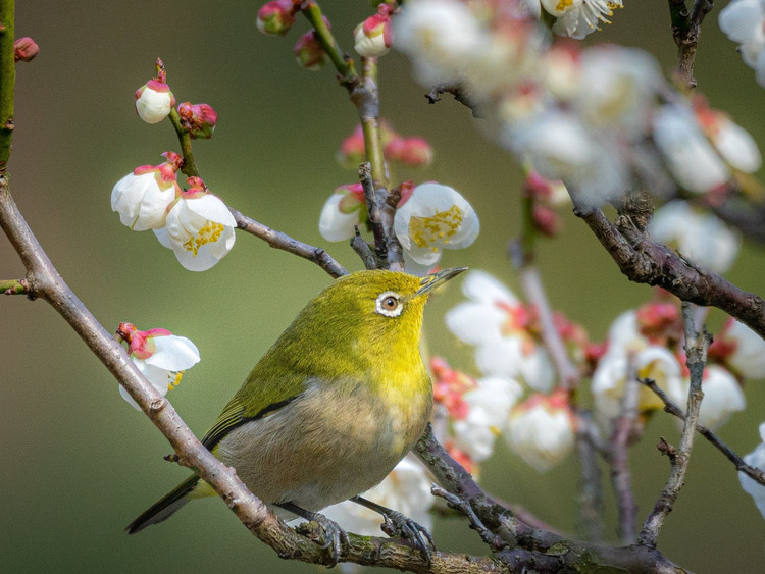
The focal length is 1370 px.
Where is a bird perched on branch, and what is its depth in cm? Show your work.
Pixel: (329, 405)
Endpoints: (134, 532), (458, 267)
Span in the image = √((458 − 134)² + (532 − 267)²) = 419 px
Actual span ≈ 12.5 cm
Distance = focal length × actual span ÷ span in the image = 1370 × 12.5 ÷ 419 = 40.9 cm
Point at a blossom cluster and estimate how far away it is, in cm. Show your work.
Pixel: (163, 192)
Endpoints: (159, 66), (193, 270)
Span in the image = √((193 − 159)² + (270 − 66)²) = 207 px
Actual span ≈ 5.2 cm
Distance = focal length × actual span ÷ span in the image = 1370 × 5.2 ÷ 207 = 34.4 cm
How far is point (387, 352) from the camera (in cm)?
41.1
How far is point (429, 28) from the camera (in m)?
0.260
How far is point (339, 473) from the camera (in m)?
0.395
